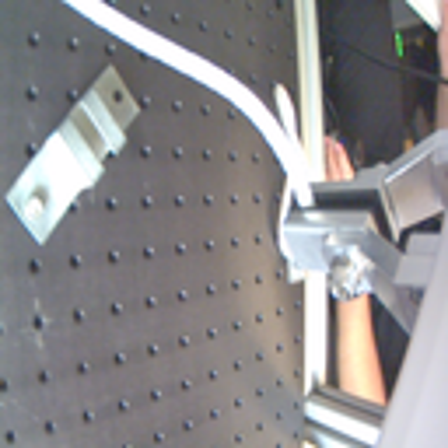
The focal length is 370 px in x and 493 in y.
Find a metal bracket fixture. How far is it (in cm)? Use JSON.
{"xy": [68, 162], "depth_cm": 18.5}
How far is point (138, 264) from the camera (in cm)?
23.3
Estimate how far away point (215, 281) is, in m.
0.27
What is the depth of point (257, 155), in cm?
29.8
